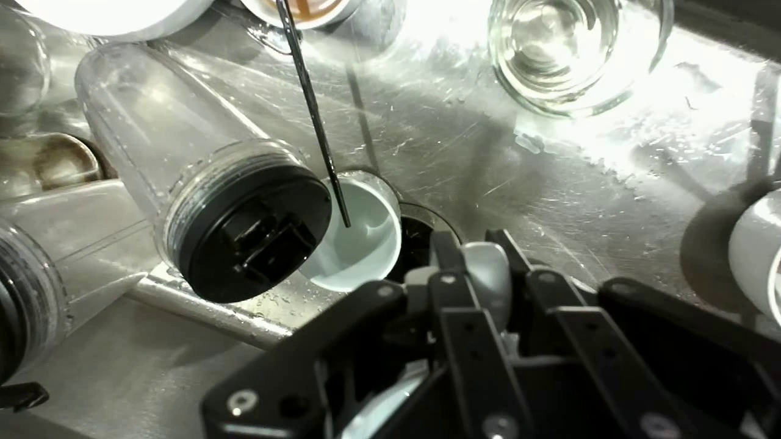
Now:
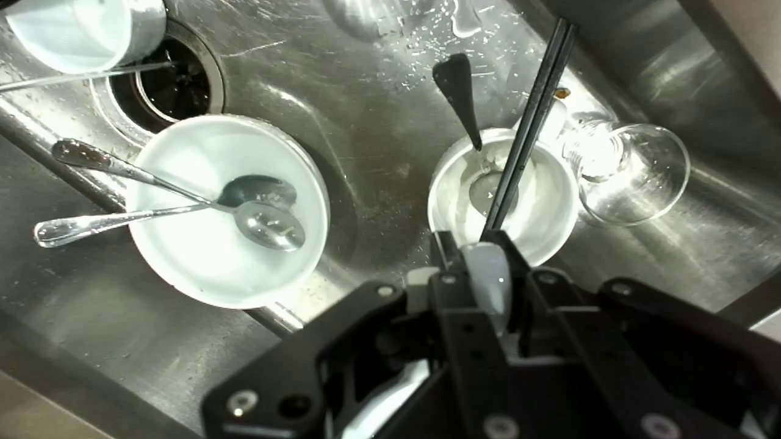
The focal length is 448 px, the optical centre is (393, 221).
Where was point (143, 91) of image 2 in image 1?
hidden
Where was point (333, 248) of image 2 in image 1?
hidden
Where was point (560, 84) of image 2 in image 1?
out of view
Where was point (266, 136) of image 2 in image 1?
hidden
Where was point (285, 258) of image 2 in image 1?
hidden
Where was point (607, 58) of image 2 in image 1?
out of view
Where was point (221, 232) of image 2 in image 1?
hidden
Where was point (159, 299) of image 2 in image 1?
out of view
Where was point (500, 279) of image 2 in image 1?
moved
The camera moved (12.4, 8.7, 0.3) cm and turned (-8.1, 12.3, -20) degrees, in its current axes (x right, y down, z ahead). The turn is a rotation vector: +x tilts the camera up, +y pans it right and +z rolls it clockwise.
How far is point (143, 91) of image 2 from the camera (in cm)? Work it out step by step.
Same point in image 1: hidden, so can't triangulate
Depth by eye ~ 40.1 cm
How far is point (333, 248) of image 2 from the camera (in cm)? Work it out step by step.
Same point in image 1: hidden, so can't triangulate
Depth by eye ~ 44.4 cm
